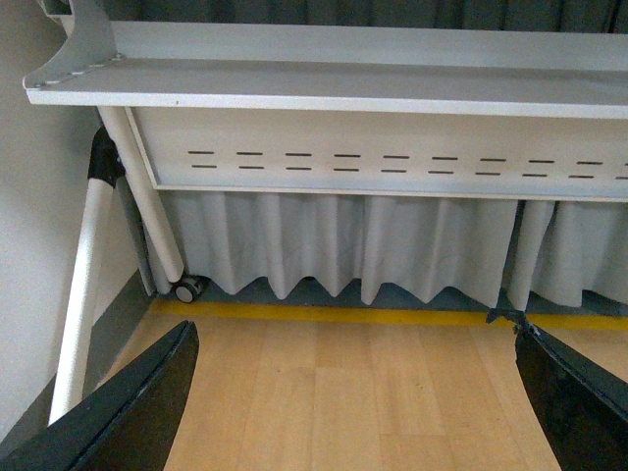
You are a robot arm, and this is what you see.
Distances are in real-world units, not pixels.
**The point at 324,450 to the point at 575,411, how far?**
Approx. 661 mm

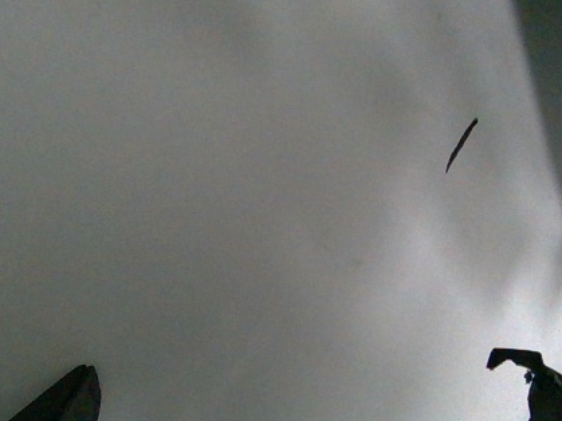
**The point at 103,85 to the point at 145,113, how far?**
Approx. 9 mm

